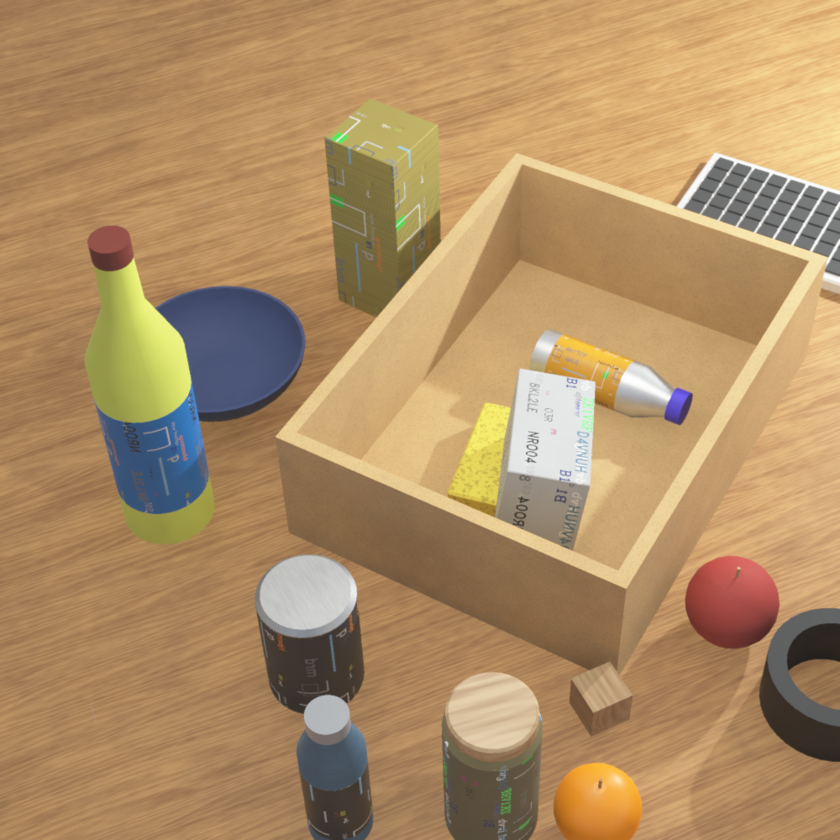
How far from the camera would you say the can located at x=310, y=631 is?
A: 4 ft
B: 8 ft
C: 2 ft
D: 1 ft
Answer:
A: 4 ft
How far from the camera would you say the cube located at x=601, y=699 is?
A: 7 ft
B: 27 ft
C: 14 ft
D: 4 ft
Answer:
D: 4 ft
How far from the camera would you say point x=143, y=551 is?
A: 3 ft
B: 7 ft
C: 4 ft
D: 1 ft
Answer:
C: 4 ft
How far from the camera would you say the bottle located at x=334, y=773 is?
A: 2 ft
B: 3 ft
Answer:
B: 3 ft
